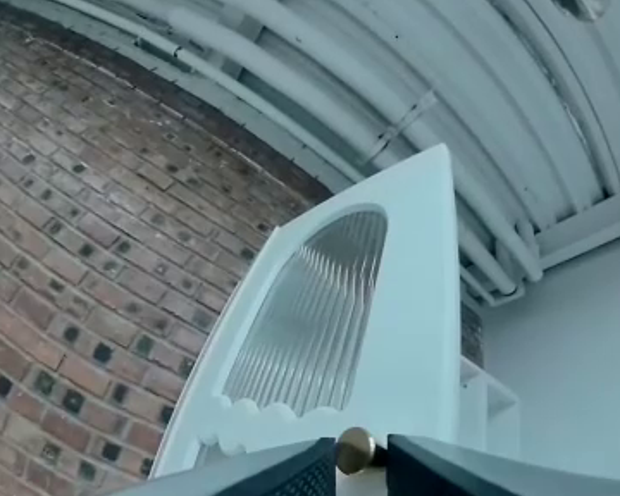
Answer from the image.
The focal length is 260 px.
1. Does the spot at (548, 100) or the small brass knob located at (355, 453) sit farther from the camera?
The spot at (548, 100)
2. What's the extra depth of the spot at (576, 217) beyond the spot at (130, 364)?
0.510 meters
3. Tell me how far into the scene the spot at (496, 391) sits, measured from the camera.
0.613 meters
